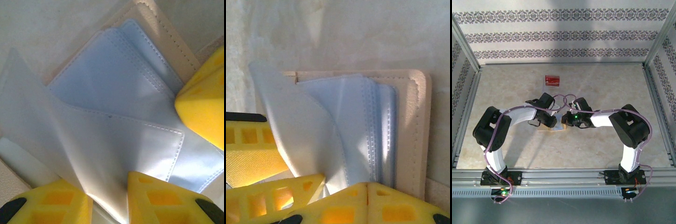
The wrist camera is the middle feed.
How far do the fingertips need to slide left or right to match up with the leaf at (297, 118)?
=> 36 mm left
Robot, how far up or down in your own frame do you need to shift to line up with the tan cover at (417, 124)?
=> 36 mm up
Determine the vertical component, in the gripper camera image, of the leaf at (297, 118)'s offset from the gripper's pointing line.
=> 25 mm up
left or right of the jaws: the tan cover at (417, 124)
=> right
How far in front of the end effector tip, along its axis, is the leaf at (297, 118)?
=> 27 mm
